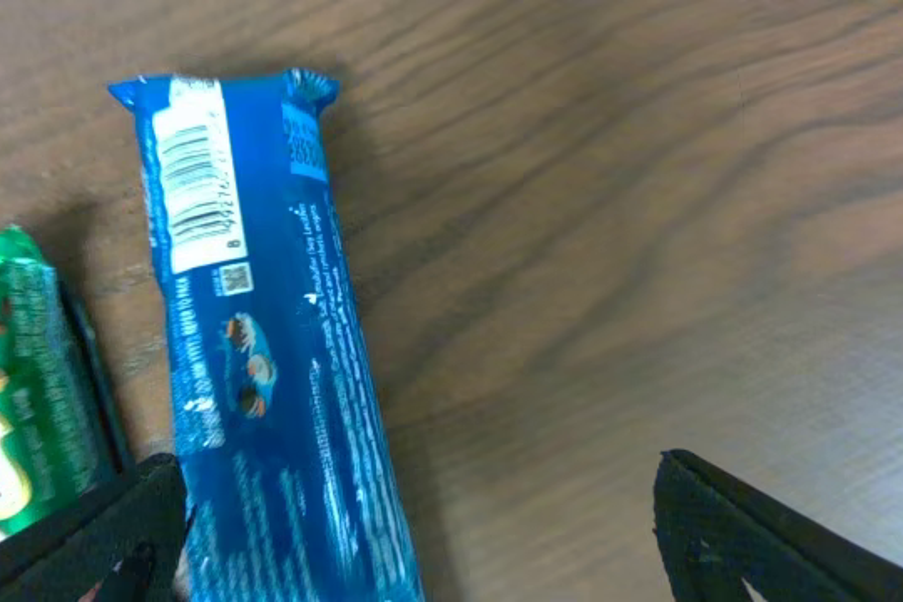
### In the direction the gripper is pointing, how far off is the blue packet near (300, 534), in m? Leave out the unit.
0.006

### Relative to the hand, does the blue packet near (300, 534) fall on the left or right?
left

